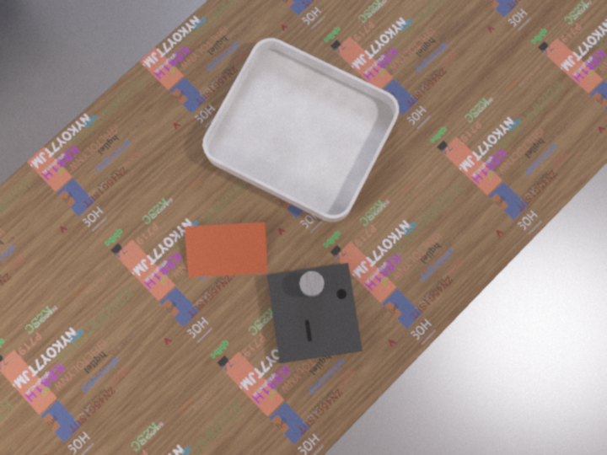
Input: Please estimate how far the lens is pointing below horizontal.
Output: 80°.
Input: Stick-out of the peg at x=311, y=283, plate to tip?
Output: 3.2 cm.
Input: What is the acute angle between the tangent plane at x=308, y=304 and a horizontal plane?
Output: 0°.
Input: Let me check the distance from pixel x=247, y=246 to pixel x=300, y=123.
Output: 23.4 cm.
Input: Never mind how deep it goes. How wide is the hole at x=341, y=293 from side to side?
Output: 1.7 cm.
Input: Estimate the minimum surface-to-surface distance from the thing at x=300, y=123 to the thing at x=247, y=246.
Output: 5.2 cm.
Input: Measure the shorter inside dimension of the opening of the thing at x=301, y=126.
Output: 23.0 cm.
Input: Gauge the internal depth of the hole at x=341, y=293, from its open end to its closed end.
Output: 1.7 cm.
